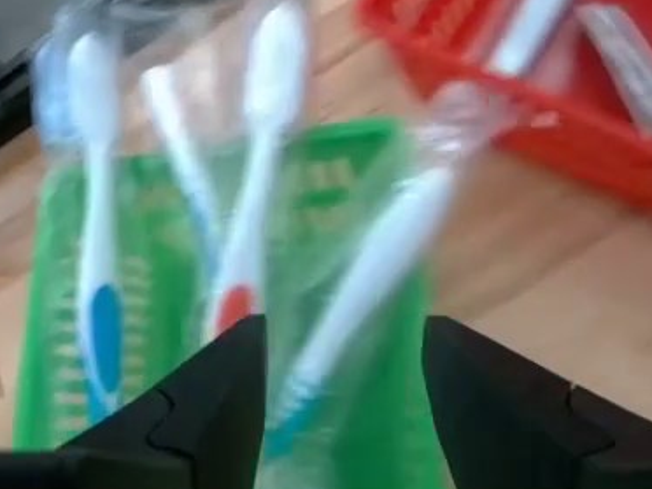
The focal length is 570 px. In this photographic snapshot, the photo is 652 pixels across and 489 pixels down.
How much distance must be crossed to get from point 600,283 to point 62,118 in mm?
172

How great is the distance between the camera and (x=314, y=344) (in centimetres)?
14.0

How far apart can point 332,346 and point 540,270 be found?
0.088 meters

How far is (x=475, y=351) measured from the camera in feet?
0.287

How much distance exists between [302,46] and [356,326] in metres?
0.072

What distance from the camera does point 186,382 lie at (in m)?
0.077

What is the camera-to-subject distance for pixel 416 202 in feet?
0.454

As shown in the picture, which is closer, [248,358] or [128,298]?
[248,358]

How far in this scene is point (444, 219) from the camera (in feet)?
0.664

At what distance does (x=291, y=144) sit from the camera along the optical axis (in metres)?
0.147

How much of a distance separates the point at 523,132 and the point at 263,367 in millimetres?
121

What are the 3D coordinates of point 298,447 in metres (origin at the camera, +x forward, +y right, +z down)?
(0.143, -0.007, 0.051)

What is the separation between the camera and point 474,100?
0.158 meters

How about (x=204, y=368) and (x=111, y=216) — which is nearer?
(x=204, y=368)

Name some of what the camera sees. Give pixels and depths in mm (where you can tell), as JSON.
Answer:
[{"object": "clear-wrapped toothbrush", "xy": [372, 269]}, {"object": "green basket", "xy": [65, 305], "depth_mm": 159}]

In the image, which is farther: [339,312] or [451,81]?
[451,81]

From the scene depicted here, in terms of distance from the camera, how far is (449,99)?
16.1cm

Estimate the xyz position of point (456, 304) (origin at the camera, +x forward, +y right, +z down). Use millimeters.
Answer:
(193, 44, 20)
